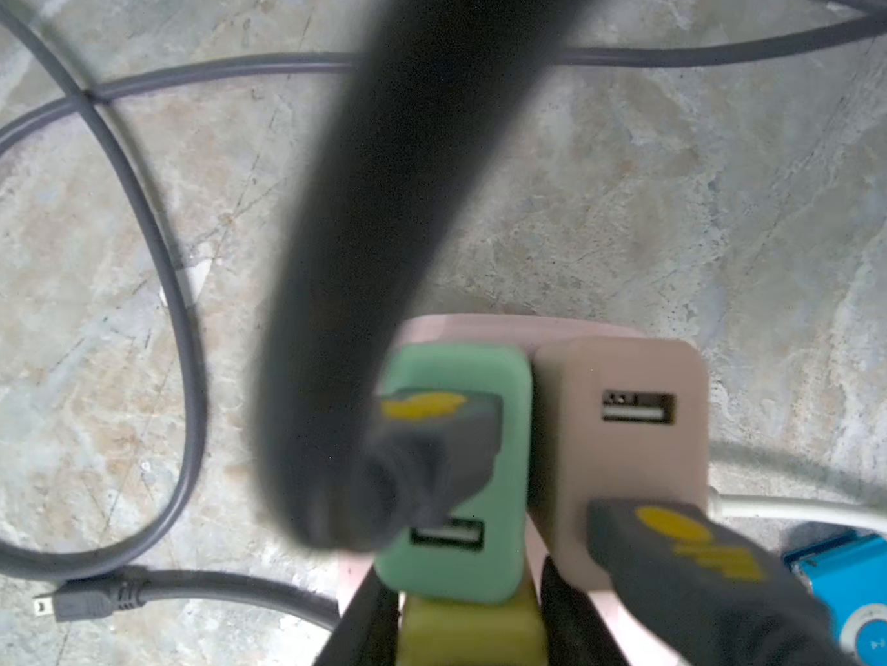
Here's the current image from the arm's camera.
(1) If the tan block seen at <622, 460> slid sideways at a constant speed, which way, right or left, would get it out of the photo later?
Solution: left
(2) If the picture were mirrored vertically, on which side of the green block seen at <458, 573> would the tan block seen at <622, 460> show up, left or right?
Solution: right
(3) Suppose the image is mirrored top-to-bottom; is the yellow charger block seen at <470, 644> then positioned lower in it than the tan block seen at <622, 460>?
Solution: no
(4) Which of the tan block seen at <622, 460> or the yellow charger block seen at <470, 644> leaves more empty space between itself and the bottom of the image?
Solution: the tan block
